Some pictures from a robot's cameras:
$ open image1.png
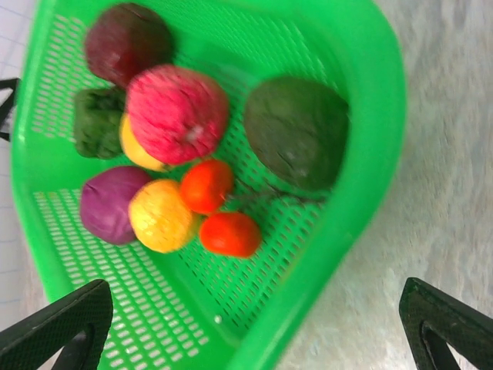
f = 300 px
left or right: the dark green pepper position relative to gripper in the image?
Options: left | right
left
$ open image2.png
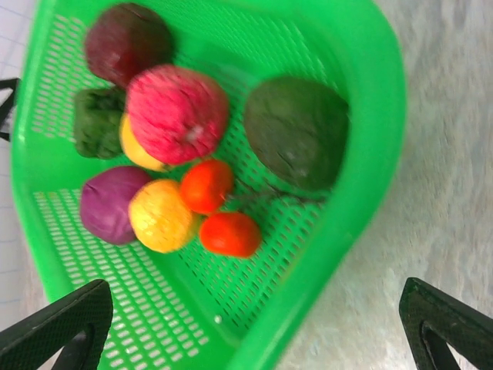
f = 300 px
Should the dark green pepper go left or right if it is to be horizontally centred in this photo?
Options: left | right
right
